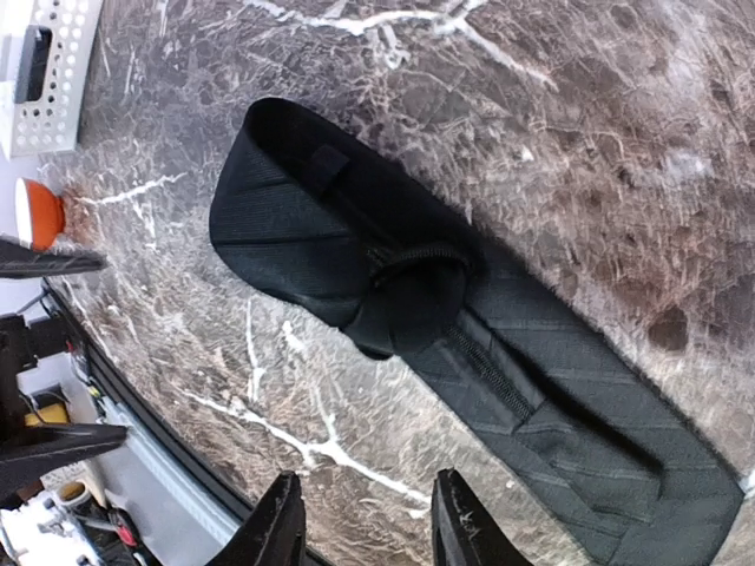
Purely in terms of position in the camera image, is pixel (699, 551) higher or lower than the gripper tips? In the camera image, pixel (699, 551) appears lower than the gripper tips.
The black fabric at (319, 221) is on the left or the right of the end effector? Going by the photo, left.
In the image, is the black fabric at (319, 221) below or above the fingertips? The black fabric at (319, 221) appears above the fingertips in the image.
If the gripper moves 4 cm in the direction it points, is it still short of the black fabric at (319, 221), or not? Yes
